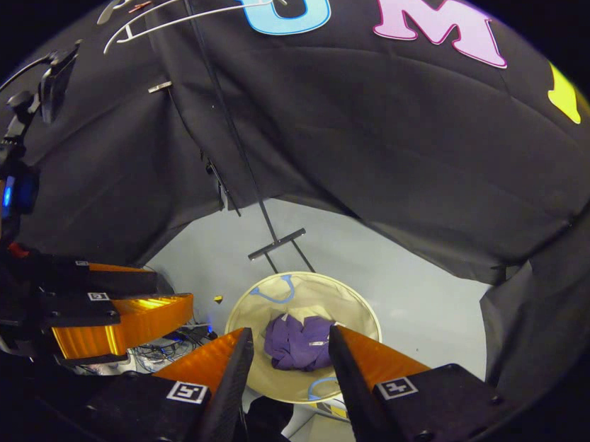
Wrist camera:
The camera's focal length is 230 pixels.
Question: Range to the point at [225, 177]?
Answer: Approximately 112.0 centimetres

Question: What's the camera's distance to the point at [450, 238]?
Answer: Approximately 65.6 centimetres

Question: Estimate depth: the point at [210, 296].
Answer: Approximately 82.2 centimetres

